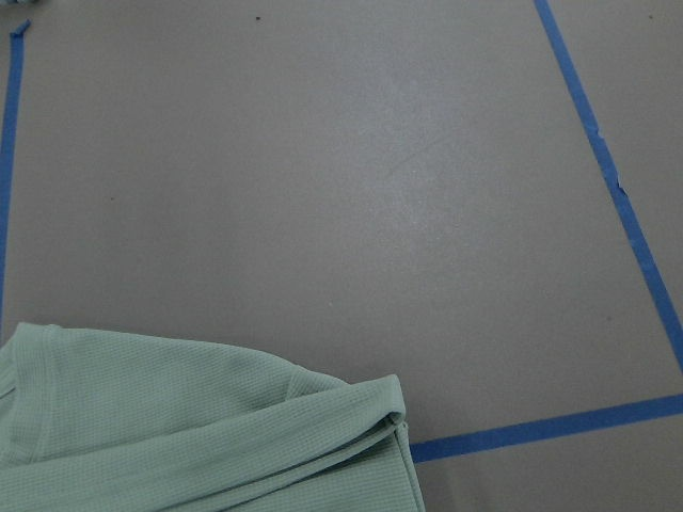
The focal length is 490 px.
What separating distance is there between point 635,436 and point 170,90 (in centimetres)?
36.8

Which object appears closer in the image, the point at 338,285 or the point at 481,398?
the point at 481,398

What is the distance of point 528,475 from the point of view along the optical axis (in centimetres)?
26.0

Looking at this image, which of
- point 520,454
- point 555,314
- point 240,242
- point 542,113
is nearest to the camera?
point 520,454

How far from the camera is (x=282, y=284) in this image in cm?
30.1

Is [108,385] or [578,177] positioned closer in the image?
[108,385]

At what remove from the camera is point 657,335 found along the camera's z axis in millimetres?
283

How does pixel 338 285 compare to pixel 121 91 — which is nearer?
pixel 338 285

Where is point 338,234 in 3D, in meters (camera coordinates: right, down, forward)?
(-0.003, -0.013, 0.312)

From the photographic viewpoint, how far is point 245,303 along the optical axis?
298mm

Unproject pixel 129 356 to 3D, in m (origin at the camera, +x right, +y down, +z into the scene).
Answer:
(-0.124, 0.060, 0.287)

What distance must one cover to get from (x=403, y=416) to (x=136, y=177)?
231mm

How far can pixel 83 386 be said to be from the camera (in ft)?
0.923

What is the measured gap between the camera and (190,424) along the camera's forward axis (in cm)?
27.4

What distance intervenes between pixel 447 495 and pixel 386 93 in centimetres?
25.9

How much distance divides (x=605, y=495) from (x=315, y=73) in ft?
1.043

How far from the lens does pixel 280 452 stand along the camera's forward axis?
26.5 centimetres

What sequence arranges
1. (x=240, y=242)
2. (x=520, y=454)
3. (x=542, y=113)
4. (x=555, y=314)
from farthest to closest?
(x=542, y=113)
(x=240, y=242)
(x=555, y=314)
(x=520, y=454)

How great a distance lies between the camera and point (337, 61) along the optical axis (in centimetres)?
36.2

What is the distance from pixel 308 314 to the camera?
11.59 inches

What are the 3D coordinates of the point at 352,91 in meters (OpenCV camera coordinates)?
(0.007, -0.116, 0.352)

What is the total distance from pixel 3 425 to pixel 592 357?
334 millimetres

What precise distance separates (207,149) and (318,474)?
0.715ft
